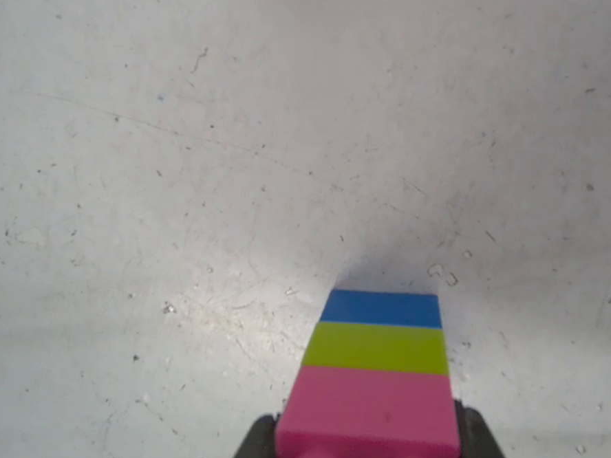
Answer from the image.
Query: Estimate depth: the surface at (266, 176). (Unit: meters)
Result: 0.133 m
Query: Camera-to-surface at (349, 106) range? (Unit: meters)
Result: 0.123 m
Query: The surface at (228, 199) is how far from the camera? (Unit: meters)
Result: 0.138 m
